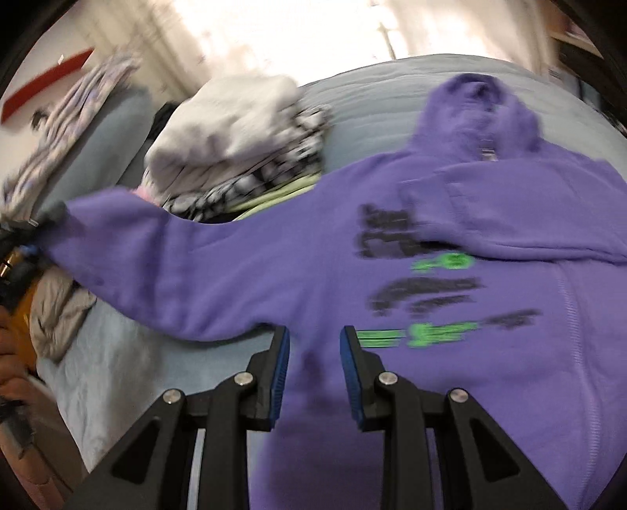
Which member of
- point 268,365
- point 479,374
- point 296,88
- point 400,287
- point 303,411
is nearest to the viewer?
point 268,365

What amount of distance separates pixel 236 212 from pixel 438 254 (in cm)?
29.4

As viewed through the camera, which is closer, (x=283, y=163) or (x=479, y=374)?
(x=479, y=374)

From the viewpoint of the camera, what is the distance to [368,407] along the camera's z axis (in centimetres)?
6.9

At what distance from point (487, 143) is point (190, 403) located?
0.378 meters

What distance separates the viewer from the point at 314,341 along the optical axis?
0.570 ft

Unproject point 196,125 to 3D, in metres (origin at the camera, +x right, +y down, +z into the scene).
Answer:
(-0.167, -0.205, 0.267)

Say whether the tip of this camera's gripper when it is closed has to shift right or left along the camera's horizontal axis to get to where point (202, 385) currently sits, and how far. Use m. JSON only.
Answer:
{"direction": "left", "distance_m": 0.110}

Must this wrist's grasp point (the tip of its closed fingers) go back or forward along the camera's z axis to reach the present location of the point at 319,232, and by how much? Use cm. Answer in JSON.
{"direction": "forward", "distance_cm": 11.1}

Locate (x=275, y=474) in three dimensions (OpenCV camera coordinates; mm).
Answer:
(-26, 143, 122)

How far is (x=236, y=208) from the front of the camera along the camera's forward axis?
1.144ft

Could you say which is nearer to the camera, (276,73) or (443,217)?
(443,217)

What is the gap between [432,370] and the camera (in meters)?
0.129

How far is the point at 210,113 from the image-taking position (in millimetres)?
281

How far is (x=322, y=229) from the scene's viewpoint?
242 mm

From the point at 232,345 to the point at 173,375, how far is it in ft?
0.300

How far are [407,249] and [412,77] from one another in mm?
659

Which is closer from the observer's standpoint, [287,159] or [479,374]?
[479,374]

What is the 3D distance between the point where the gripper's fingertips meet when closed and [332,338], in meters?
0.046

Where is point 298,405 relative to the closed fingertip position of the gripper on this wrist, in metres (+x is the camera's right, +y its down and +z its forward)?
(-0.012, 0.058, 0.021)

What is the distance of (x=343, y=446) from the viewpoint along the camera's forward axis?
122 mm

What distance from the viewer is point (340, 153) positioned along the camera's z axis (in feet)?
1.169

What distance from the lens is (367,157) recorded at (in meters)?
0.297

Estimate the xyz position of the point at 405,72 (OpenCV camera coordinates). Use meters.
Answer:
(0.302, -0.648, 0.544)

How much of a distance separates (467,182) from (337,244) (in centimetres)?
15.4

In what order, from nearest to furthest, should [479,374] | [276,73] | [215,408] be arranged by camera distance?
[215,408] < [479,374] < [276,73]
